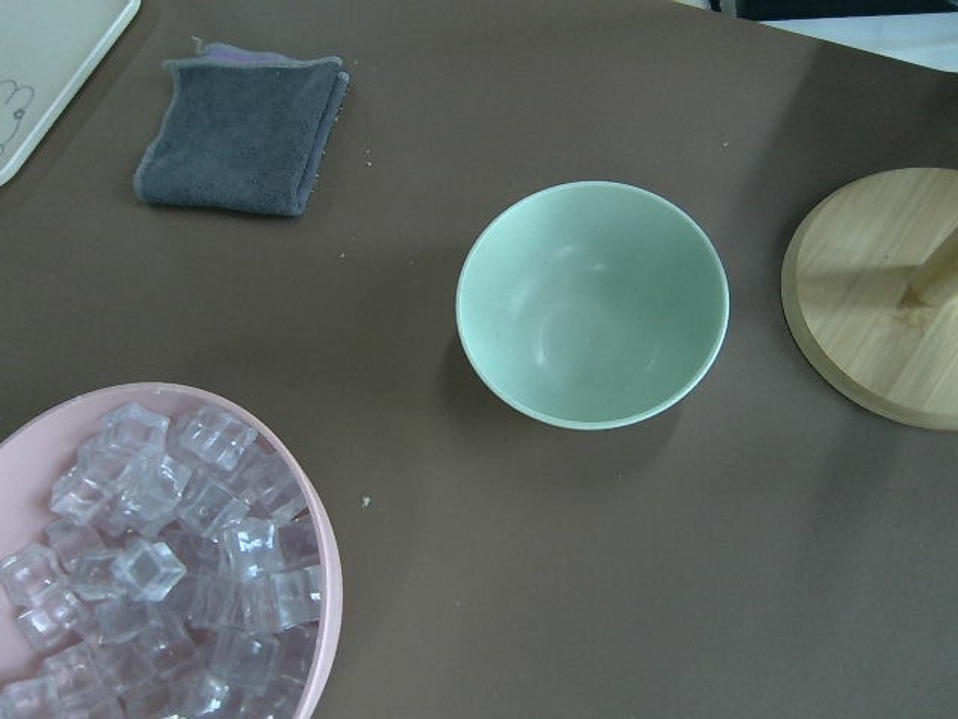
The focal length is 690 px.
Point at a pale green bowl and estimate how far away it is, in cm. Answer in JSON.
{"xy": [593, 291], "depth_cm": 39.4}
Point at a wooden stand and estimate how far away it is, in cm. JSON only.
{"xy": [870, 270], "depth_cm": 37.5}
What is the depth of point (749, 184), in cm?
41.6
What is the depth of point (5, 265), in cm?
48.2
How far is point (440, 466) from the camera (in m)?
0.387
